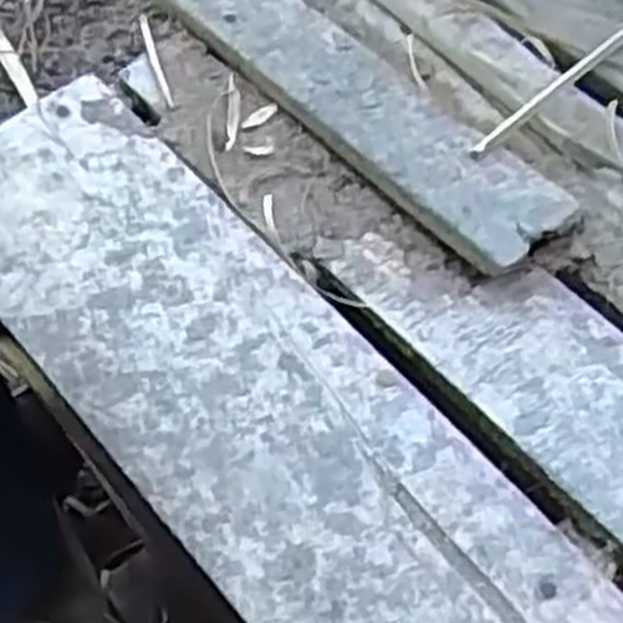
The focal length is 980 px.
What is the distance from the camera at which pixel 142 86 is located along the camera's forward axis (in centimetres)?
53.3

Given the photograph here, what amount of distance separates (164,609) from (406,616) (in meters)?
0.284

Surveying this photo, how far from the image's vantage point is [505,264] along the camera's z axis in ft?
1.463

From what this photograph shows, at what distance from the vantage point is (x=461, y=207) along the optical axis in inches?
18.07

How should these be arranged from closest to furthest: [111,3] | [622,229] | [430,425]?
[430,425]
[622,229]
[111,3]

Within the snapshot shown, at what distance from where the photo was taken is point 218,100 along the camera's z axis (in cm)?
51.1

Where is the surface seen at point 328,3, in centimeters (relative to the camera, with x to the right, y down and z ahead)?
(0.9, -17.2, 55.6)

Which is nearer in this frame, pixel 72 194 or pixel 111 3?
pixel 72 194

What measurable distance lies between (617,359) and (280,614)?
18.6 centimetres

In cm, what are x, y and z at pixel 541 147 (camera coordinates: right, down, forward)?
(11.4, -8.1, 49.3)

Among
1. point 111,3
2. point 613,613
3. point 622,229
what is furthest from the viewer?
point 111,3

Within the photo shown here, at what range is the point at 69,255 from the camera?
0.467 meters

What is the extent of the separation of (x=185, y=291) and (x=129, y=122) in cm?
10.9

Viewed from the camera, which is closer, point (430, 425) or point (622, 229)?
point (430, 425)

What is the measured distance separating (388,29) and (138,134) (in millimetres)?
150

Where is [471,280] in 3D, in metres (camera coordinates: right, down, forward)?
(0.074, -0.014, 0.460)

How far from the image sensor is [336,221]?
1.571 feet

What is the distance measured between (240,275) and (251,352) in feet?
0.136

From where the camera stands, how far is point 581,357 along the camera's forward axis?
0.440 m

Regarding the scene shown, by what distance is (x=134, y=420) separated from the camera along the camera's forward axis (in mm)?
421

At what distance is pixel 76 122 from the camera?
0.509 meters

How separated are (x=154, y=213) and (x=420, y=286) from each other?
0.133 metres
